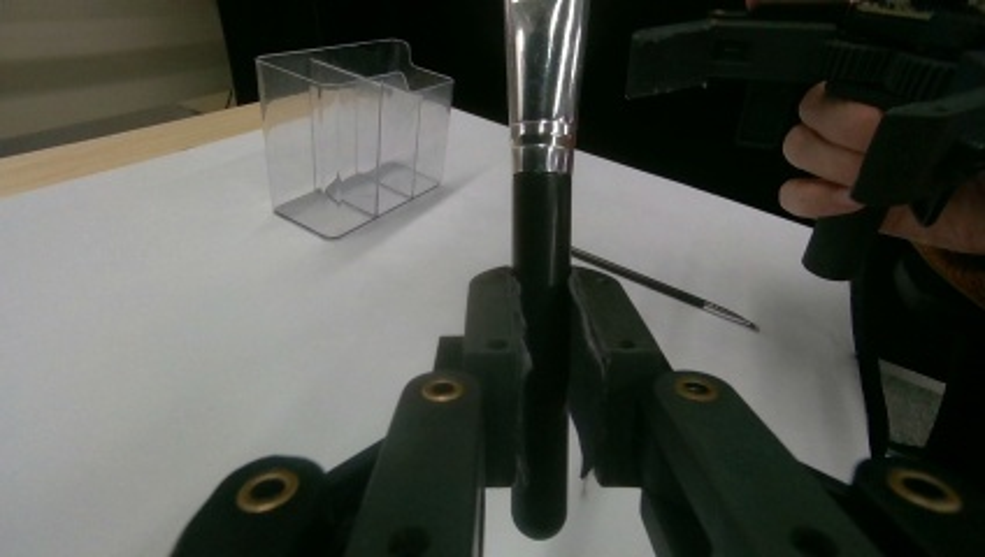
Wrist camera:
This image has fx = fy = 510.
1. Does the box at [354, 105] measure less than 30 cm from side to side?
1) Yes 2) No
1
2. Tell which is farther away: the pen at [702, 302] or the box at [354, 105].
1) the pen 2) the box
1
3. Q: distance between the pen at [702, 302] and the box at [354, 105]?
1) 25.3 cm 2) 3.1 cm 3) 6.2 cm 4) 12.5 cm
1
